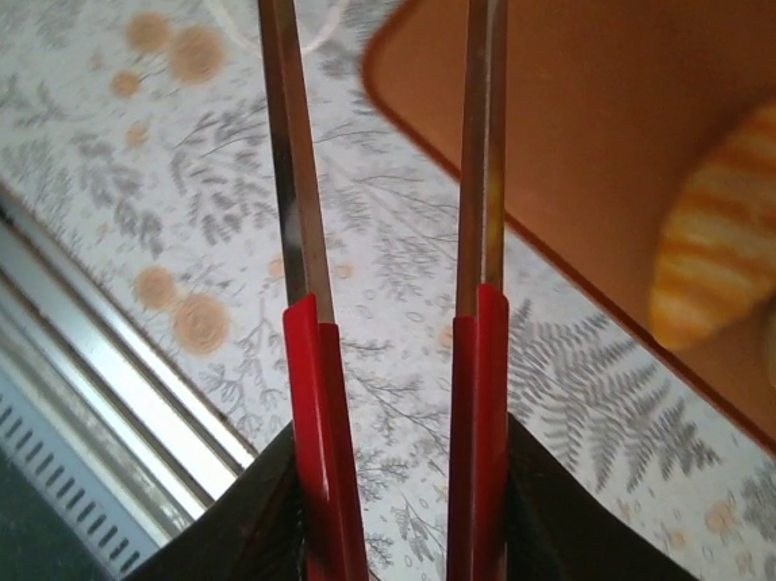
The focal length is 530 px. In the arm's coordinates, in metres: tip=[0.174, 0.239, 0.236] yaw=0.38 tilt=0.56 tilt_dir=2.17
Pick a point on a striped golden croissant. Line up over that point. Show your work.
Striped golden croissant: pixel (737, 227)
Going straight down, the gripper lands at: (401, 437)
Offset right in the image ≈ 0.142 m
Offset up in the image ≈ 0.057 m
Image right, in the arm's axes = (cos(yaw), sin(yaw)) = (cos(0.38), sin(0.38)) = (0.929, 0.371)
Image up, in the arm's axes = (-sin(yaw), cos(yaw)) = (-0.371, 0.929)
Move = offset right × image right + offset up × image up = 0.142 × (0.929, 0.371) + 0.057 × (-0.371, 0.929) = (0.111, 0.106) m
Target = tip + move = (0.174, 0.239) + (0.111, 0.106) = (0.285, 0.345) m
Length of the move = √(0.111² + 0.106²) = 0.153 m
Lined up already (within 0.02 m)? 0.153 ≥ 0.02, so no
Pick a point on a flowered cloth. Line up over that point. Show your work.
Flowered cloth: pixel (118, 203)
Going straight down, the gripper lands at: (401, 437)
Offset right in the image ≈ -0.223 m
Offset up in the image ≈ 0.095 m
Image right, in the arm's axes = (cos(yaw), sin(yaw)) = (cos(0.38), sin(0.38)) = (0.929, 0.371)
Image up, in the arm's axes = (-sin(yaw), cos(yaw)) = (-0.371, 0.929)
Move = offset right × image right + offset up × image up = -0.223 × (0.929, 0.371) + 0.095 × (-0.371, 0.929) = (-0.242, 0.006) m
Target = tip + move = (0.174, 0.239) + (-0.242, 0.006) = (-0.068, 0.245) m
Length of the move = √((-0.242)² + 0.006²) = 0.242 m
Lined up already (within 0.02 m)? 0.242 ≥ 0.02, so no
